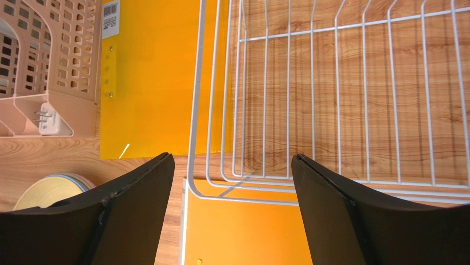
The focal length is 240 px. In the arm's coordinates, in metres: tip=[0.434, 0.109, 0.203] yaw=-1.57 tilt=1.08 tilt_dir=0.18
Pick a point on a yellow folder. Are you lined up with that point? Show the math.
Yellow folder: pixel (147, 53)
Going straight down, the gripper lands at: (277, 165)
Offset right in the image ~ -0.209 m
Offset up in the image ~ 0.193 m
Image right, in the arm's axes = (cos(yaw), sin(yaw)) = (cos(-1.57), sin(-1.57)) = (0.001, -1.000)
Image up, in the arm's axes = (-sin(yaw), cos(yaw)) = (1.000, 0.001)
Move = offset right * image right + offset up * image up = -0.209 * (0.001, -1.000) + 0.193 * (1.000, 0.001) = (0.193, 0.209) m
Goal = tip + move = (0.434, 0.109) + (0.193, 0.209) = (0.627, 0.318) m
Length of the move = sqrt(0.193**2 + 0.209**2) = 0.284 m
Lined up (within 0.02 m)? 0.284 >= 0.02, so no
